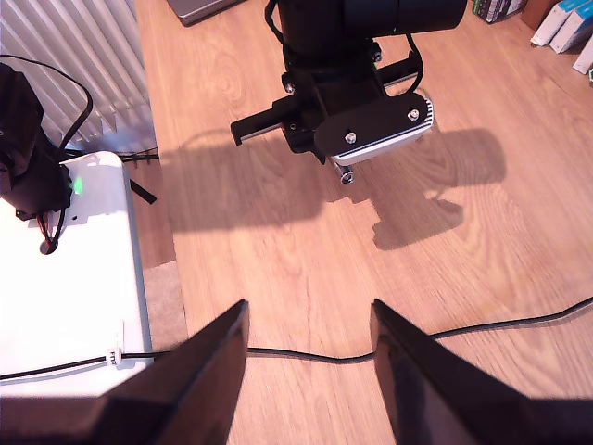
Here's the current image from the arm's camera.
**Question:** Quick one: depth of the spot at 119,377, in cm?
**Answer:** 38.4 cm.

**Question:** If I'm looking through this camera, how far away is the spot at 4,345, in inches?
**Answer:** 16.1 in.

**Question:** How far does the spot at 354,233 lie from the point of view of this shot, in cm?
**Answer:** 41.6 cm.

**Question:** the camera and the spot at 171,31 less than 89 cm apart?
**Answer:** Yes.

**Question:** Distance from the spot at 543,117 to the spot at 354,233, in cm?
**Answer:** 24.2 cm.

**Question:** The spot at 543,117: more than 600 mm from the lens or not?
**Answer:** No.

